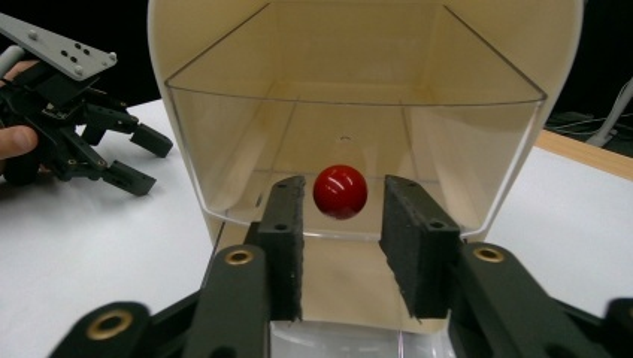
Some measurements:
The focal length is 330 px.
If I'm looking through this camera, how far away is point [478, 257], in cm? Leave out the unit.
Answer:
6.8
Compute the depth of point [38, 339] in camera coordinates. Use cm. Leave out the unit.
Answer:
20.2
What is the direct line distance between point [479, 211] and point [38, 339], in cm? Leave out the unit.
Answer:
26.7
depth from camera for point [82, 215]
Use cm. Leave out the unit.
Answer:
29.0
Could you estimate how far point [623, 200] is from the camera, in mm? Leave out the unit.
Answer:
304
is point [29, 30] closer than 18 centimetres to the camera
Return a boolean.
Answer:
False
